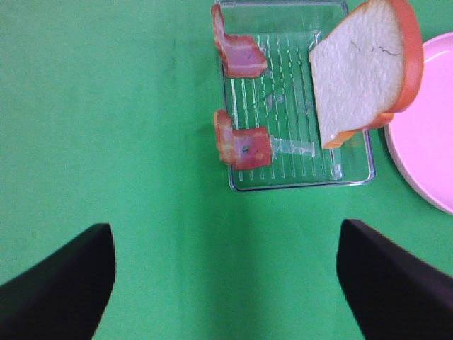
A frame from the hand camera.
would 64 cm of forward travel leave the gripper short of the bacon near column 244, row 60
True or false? False
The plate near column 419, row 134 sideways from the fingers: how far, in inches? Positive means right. 8.2
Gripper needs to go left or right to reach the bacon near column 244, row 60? right
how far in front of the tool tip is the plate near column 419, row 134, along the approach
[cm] 25.1
